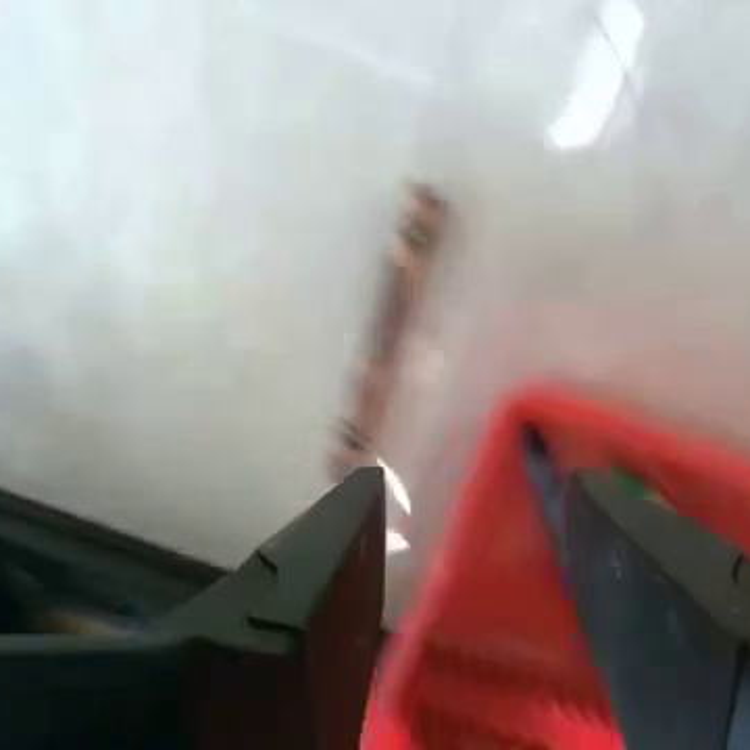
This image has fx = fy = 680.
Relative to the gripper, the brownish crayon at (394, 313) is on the left.
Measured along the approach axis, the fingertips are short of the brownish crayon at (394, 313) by 0.096 meters.
